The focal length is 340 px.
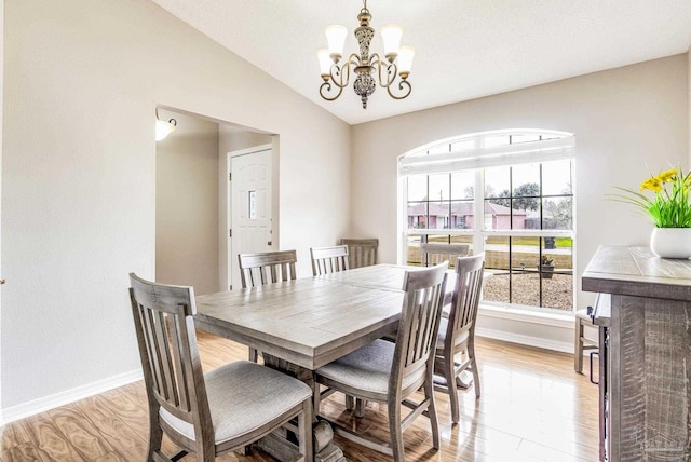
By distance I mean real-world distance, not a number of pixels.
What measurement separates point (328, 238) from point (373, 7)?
2547mm

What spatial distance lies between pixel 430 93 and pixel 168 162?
3.27m

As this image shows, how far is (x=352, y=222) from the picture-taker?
463cm

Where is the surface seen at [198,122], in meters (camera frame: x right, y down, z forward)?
(-2.02, -1.49, 4.68)

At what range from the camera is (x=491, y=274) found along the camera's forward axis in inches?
131

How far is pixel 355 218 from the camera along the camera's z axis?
181 inches

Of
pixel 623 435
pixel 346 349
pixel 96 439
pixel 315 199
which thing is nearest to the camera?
pixel 623 435

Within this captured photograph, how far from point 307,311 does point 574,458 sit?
61.6 inches

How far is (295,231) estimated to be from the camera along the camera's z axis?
3908mm

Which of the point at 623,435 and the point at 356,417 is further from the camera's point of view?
the point at 356,417

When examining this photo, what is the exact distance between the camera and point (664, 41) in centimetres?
252

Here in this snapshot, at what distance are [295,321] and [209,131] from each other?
4.15 meters

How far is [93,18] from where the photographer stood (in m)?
2.42

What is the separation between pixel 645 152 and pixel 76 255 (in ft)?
14.5

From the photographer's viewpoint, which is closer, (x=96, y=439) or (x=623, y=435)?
(x=623, y=435)

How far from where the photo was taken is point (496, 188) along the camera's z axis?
142 inches

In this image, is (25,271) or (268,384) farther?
(25,271)

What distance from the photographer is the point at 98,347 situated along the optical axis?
2.50 m

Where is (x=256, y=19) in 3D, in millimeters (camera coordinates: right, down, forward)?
(-737, -1746, 2818)

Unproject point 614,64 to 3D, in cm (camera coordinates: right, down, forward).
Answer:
(225, -139, 284)

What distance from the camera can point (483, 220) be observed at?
367 centimetres

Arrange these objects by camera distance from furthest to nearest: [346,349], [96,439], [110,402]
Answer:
[110,402] → [96,439] → [346,349]

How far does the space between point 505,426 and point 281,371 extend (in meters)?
1.39
